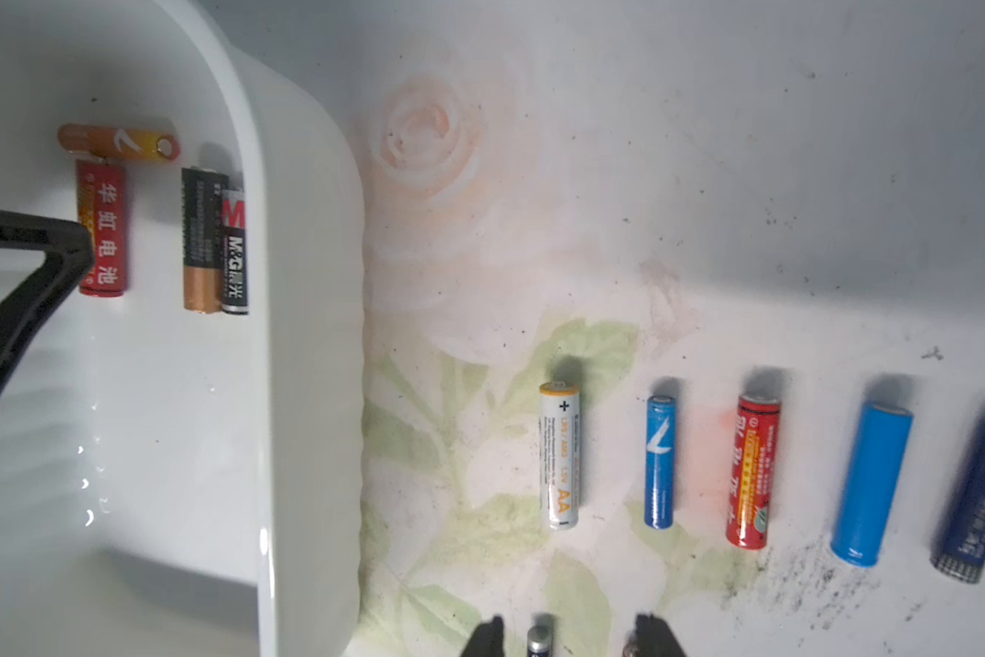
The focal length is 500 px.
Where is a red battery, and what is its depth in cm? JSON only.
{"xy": [756, 424], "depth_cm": 16.1}
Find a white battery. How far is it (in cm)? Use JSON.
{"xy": [558, 393], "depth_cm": 17.1}
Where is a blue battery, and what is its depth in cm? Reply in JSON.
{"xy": [885, 424], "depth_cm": 15.4}
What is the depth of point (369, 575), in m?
0.21
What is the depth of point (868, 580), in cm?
17.5
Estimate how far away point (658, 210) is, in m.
0.17
